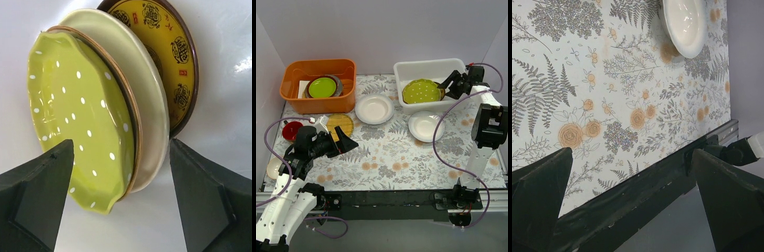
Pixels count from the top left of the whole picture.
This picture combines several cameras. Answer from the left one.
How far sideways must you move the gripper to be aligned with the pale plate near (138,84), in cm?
About 1.3 cm to the right, I think.
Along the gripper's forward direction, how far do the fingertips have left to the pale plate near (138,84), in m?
About 0.062 m, forward only.
